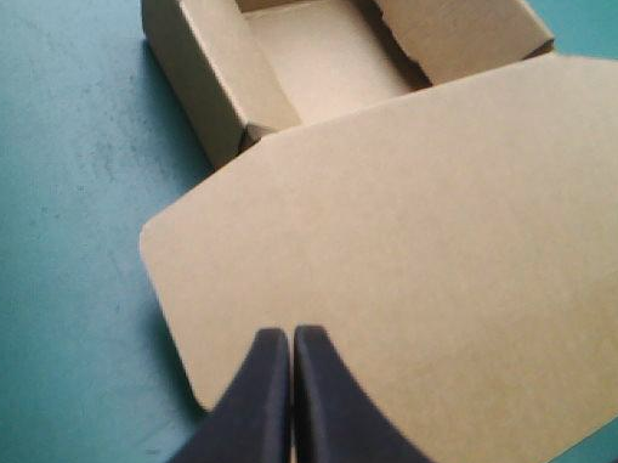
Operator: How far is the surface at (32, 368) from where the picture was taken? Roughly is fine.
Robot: 0.38 m.
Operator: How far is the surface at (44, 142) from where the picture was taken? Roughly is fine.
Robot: 0.45 m.
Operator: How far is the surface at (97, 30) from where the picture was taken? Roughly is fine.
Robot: 0.50 m.
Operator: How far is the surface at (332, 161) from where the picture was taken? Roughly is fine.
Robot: 0.33 m.
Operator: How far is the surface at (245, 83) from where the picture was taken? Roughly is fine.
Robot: 0.41 m.
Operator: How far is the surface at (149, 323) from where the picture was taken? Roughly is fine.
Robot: 0.41 m.
